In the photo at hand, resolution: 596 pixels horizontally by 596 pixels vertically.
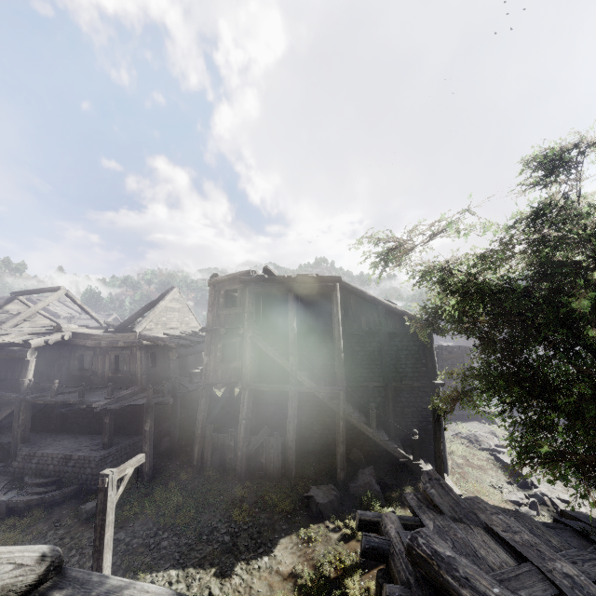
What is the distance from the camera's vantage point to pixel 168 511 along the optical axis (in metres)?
11.7

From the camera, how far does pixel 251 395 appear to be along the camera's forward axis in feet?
48.9

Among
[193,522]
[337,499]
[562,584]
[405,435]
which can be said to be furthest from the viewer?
[405,435]

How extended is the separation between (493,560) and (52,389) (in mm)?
18735

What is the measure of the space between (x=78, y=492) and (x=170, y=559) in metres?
6.27

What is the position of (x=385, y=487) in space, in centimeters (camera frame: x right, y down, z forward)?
(398, 867, 1363)

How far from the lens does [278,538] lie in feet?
35.7

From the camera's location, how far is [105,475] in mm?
7199

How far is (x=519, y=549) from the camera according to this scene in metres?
4.13

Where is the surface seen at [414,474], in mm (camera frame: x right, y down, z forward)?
(5846, 8827, 14906)

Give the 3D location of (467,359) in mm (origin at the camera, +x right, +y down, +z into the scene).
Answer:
(14437, 5289, 25453)

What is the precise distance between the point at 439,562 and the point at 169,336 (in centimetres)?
1830

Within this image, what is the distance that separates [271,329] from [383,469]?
9306mm

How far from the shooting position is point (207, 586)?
30.2 ft

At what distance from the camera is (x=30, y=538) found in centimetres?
1088

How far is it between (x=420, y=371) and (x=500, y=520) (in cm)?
1168

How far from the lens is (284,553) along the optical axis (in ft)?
33.8

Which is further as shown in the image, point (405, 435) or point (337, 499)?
point (405, 435)

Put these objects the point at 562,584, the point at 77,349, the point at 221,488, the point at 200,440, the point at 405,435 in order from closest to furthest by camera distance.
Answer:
the point at 562,584
the point at 221,488
the point at 200,440
the point at 405,435
the point at 77,349

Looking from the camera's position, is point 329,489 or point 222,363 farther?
point 222,363

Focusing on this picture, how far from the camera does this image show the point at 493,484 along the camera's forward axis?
14992 mm

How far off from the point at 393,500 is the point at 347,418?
12.2 ft

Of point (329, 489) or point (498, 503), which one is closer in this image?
point (329, 489)
